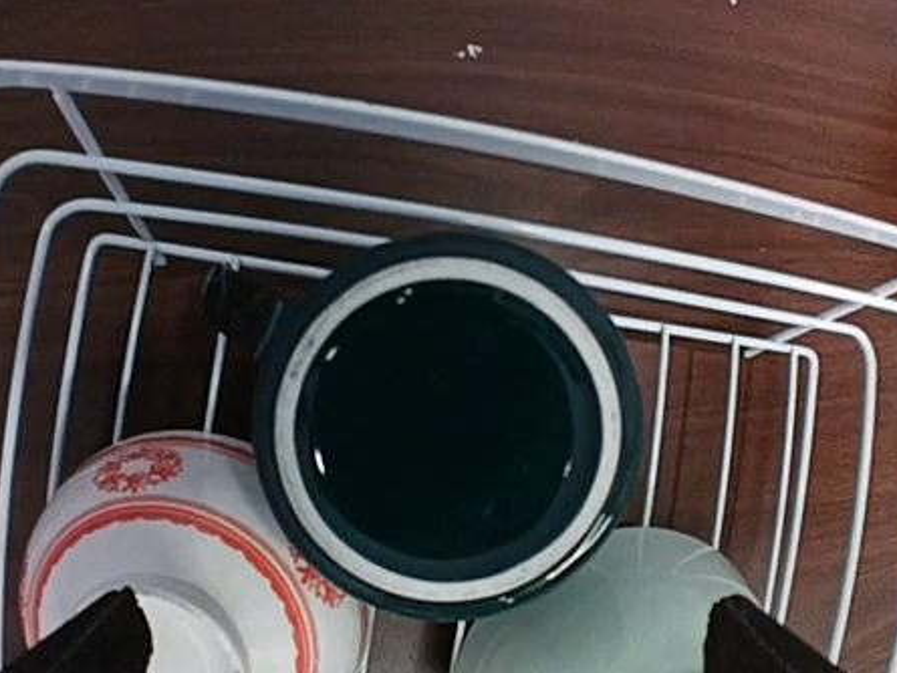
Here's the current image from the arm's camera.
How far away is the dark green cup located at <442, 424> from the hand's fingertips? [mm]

49

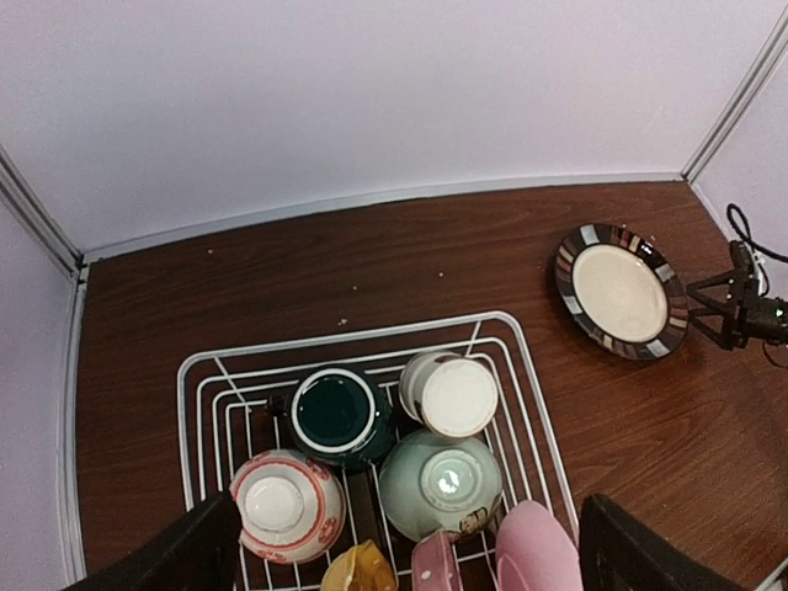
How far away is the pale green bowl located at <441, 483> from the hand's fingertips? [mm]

247

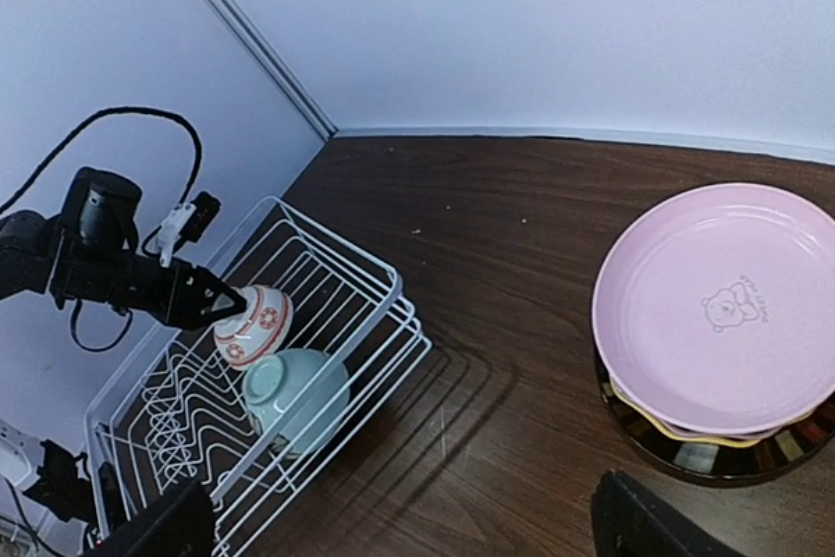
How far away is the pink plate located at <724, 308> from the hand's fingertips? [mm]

287

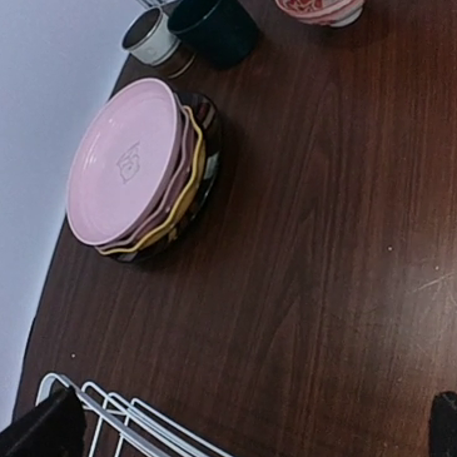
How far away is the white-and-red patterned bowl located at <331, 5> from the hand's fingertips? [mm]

384

